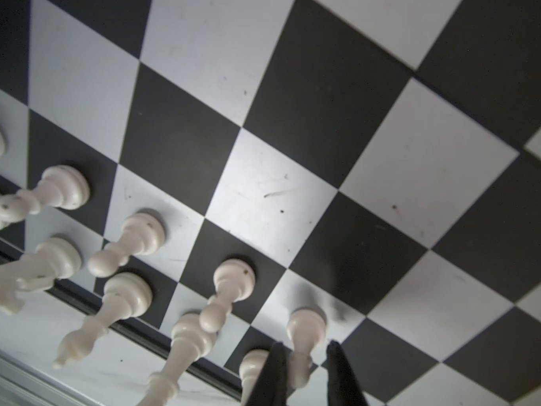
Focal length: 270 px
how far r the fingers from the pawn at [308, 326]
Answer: 1.1 cm, roughly.
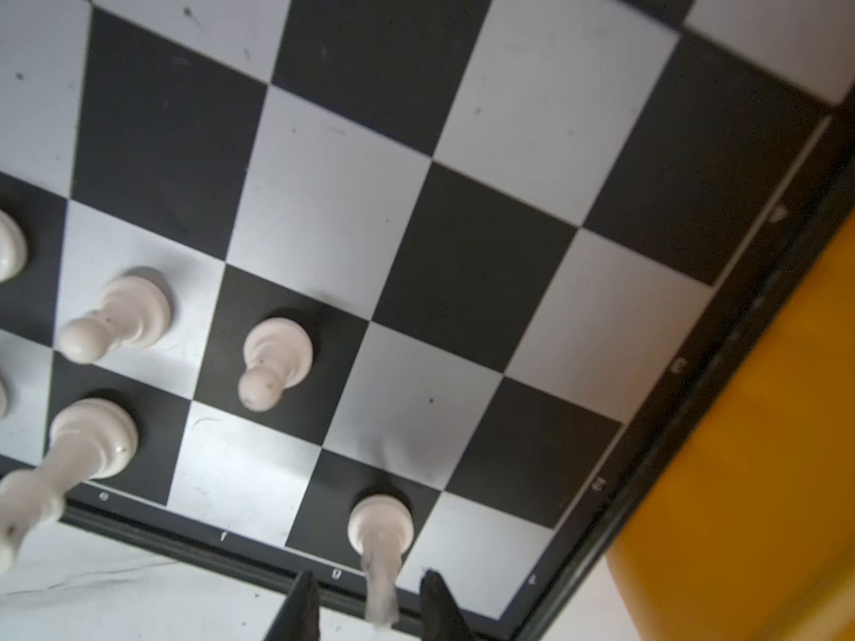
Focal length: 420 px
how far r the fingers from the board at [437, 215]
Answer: 8.1 cm, roughly.
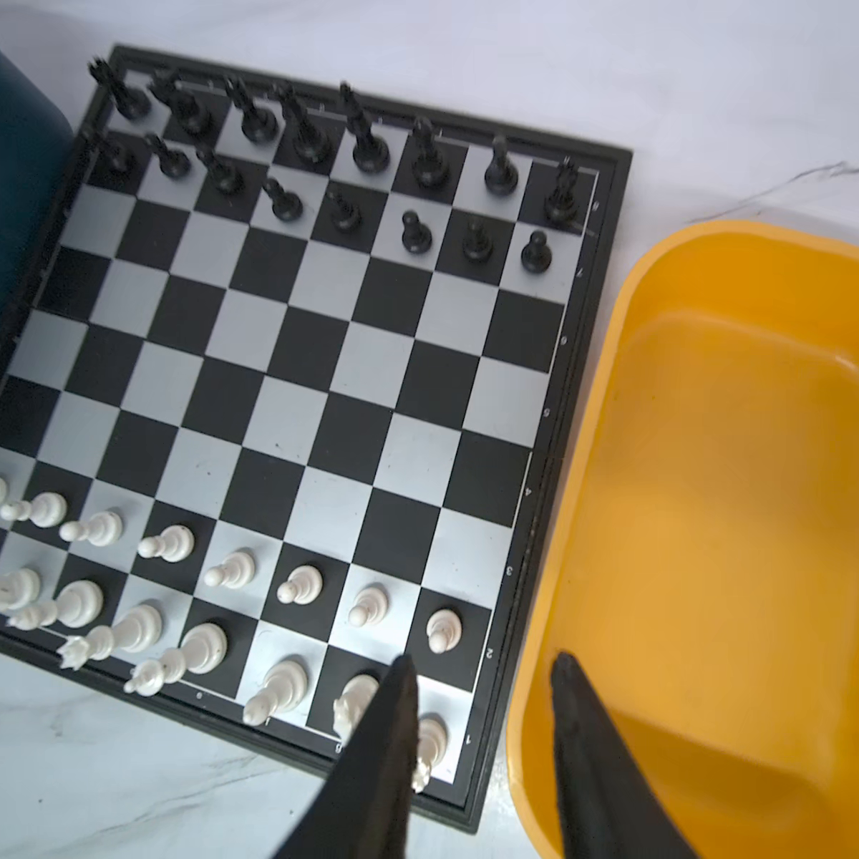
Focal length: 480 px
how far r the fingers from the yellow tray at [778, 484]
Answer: 20.9 cm, roughly.
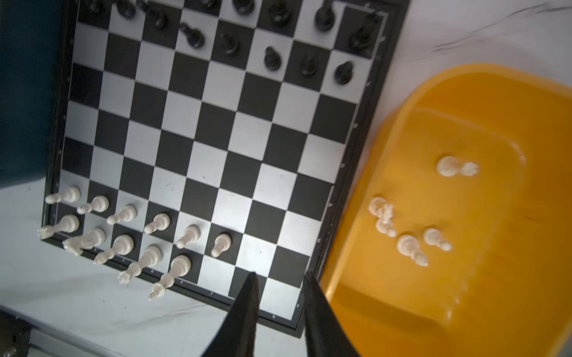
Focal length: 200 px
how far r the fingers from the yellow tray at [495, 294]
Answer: 22.4 cm, roughly.
